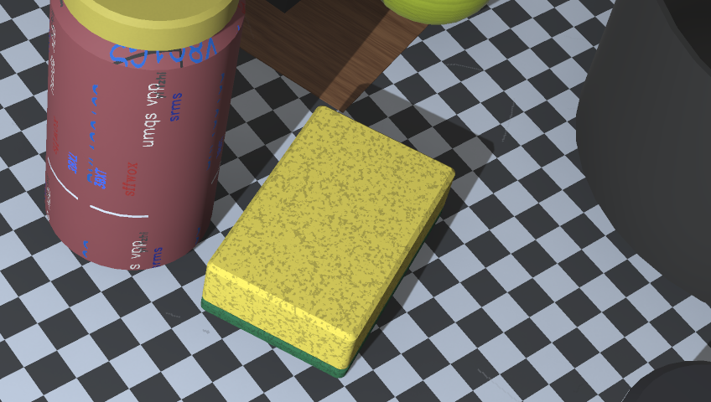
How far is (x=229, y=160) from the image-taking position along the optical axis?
713 millimetres

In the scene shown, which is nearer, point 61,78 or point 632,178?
point 61,78

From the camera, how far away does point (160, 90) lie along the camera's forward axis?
57.4cm

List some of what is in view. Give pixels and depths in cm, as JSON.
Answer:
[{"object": "sponge", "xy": [327, 240], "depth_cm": 65.6}]

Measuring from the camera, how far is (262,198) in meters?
0.66

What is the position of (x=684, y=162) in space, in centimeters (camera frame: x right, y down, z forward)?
(13.5, -1.6, 66.5)

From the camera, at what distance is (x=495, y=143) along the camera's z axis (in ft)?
2.44

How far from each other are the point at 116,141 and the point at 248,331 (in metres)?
0.11

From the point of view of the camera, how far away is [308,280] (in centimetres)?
64.3

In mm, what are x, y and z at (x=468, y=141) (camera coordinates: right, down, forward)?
(52, -28, 743)

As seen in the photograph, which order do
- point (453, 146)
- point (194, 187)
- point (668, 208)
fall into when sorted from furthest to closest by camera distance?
point (453, 146) > point (668, 208) > point (194, 187)

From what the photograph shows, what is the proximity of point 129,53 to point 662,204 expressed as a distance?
251 mm

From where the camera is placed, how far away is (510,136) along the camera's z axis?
749mm

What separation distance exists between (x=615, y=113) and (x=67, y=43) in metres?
0.25

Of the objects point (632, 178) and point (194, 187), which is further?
point (632, 178)

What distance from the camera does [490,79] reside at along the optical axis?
2.521 ft

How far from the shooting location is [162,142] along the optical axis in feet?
1.96

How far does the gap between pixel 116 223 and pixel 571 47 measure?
0.27 meters
